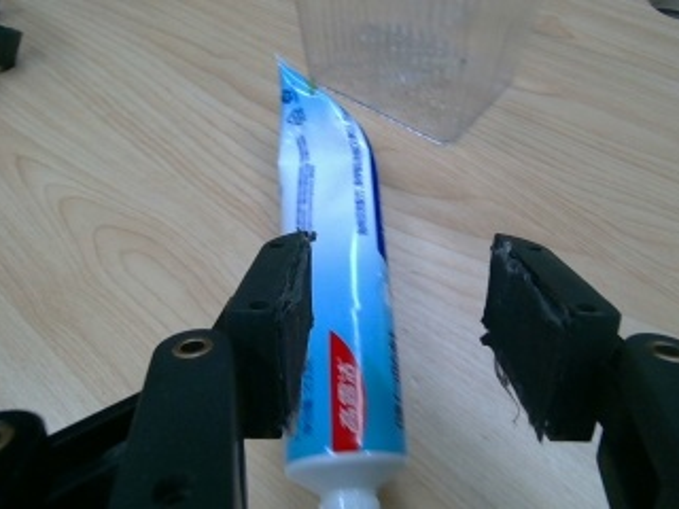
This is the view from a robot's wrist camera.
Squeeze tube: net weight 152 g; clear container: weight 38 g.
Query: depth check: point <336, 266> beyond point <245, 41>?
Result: no
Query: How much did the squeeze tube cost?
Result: The photo can't tell me that.
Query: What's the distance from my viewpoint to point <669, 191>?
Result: Depth: 21.7cm.
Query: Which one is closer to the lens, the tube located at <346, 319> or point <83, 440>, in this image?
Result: Closer: point <83, 440>
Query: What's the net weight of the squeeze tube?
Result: 152 g
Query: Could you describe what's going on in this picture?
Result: A blue and white squeeze tube with a red label lies on a light wood-grain surface, its white cap end towards the camera. Two black gripper fingers reach in from the bottom, one overlapping the tube's left edge and the other off to its right. A clear plastic container sits at the top of the view.
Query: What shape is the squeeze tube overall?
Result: Long and narrow, flattened at the far end
